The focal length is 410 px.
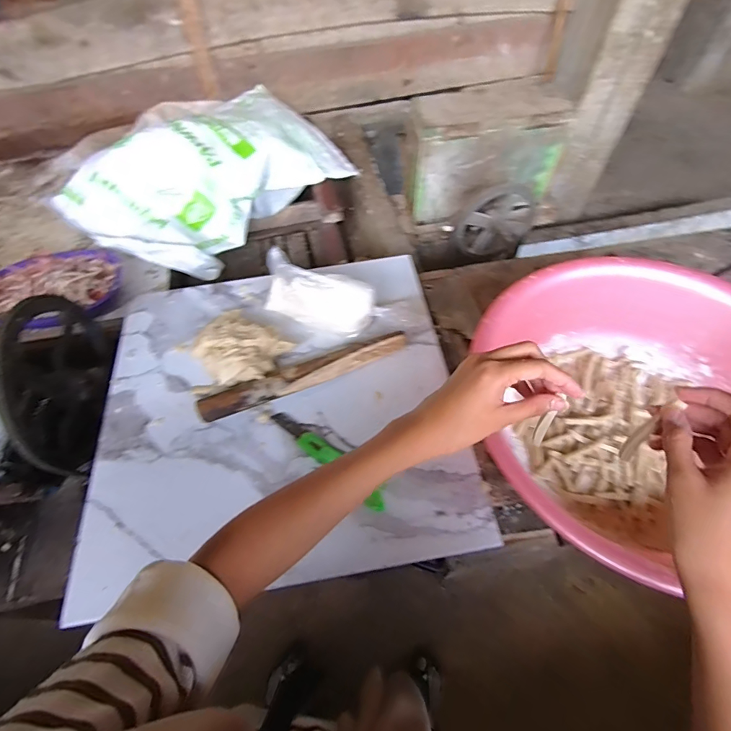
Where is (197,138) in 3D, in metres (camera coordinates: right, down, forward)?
(-0.414, -0.558, 1.019)

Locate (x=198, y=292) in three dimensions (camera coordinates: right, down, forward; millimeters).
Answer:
(-291, -127, 721)

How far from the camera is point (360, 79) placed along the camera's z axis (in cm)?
147.0

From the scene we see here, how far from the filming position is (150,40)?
1227mm

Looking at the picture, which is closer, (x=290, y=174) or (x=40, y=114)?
(x=290, y=174)

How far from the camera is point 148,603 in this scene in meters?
0.275

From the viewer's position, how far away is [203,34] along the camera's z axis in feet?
4.096

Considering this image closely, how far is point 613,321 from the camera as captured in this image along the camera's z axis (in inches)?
23.56

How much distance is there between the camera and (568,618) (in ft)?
3.887

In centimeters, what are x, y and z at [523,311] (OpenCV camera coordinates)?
(21.1, -7.3, 55.5)

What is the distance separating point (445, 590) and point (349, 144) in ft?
4.645

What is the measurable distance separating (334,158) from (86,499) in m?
1.038

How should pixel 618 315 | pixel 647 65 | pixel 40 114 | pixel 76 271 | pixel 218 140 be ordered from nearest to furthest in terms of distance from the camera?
pixel 618 315
pixel 76 271
pixel 218 140
pixel 40 114
pixel 647 65

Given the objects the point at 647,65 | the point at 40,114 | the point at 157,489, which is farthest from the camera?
the point at 647,65

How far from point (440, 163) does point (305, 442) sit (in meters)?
0.718

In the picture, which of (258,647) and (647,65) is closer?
(258,647)

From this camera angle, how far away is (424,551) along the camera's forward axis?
480 mm

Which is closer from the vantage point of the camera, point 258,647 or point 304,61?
point 258,647

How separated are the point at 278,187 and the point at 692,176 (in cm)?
219.7

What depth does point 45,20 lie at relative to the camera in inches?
44.64

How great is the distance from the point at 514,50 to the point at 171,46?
1172 millimetres

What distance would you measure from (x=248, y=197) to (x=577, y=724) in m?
1.531

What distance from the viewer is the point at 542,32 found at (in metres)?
1.469
